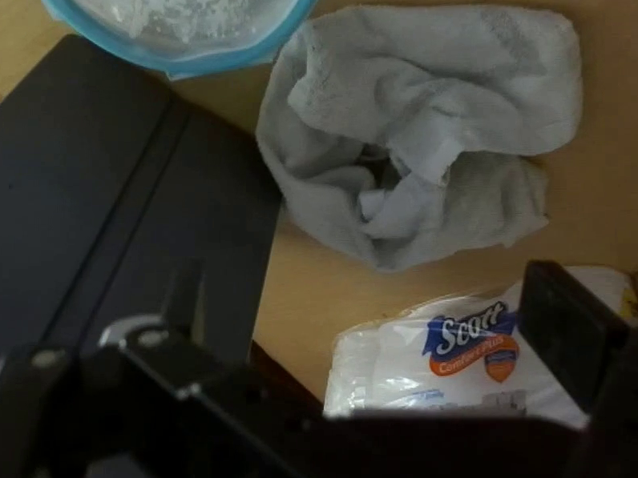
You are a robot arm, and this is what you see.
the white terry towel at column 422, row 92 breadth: 19.1 centimetres
